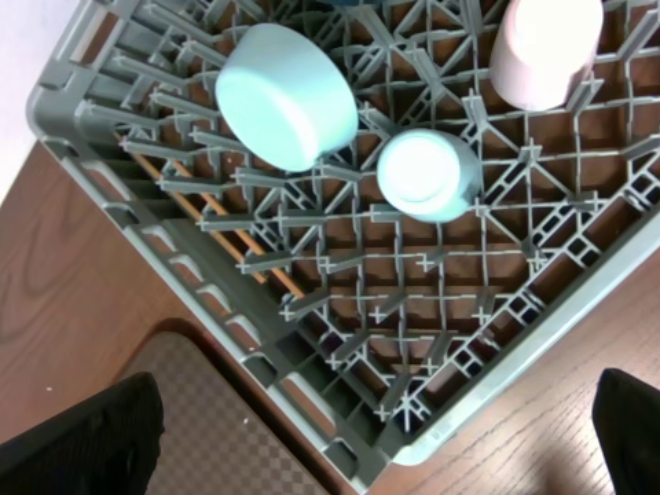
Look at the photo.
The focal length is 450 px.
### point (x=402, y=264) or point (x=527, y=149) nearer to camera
That's point (x=527, y=149).

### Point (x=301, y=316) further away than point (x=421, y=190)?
yes

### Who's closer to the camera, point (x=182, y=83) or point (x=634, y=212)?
Point (x=634, y=212) is closest.

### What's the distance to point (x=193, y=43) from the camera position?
Point (x=193, y=43) sits about 443 mm away.

